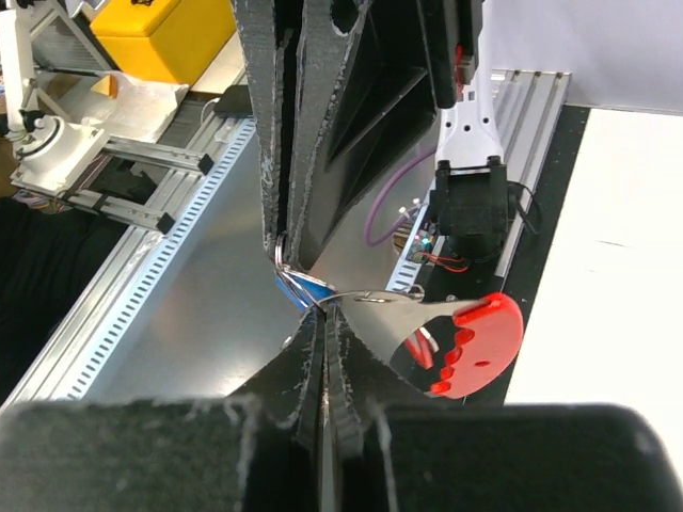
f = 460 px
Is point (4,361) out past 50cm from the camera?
Yes

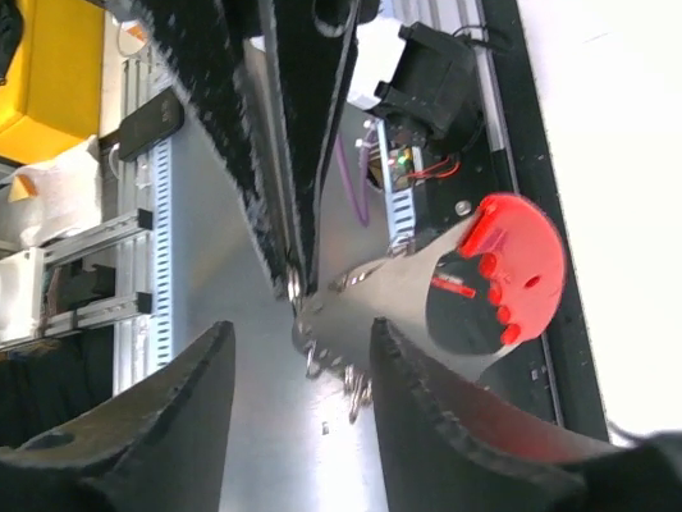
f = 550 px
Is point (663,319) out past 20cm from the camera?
Yes

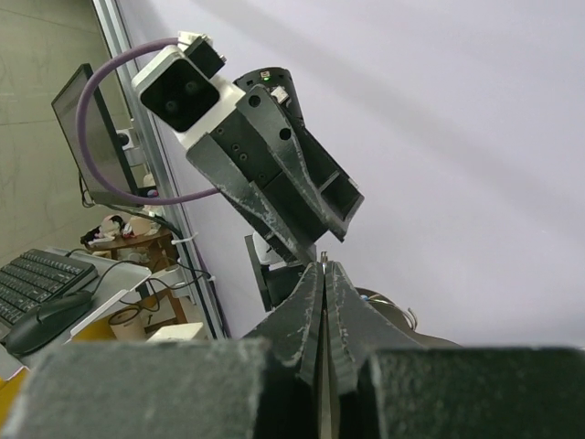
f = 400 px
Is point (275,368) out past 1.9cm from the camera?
Yes

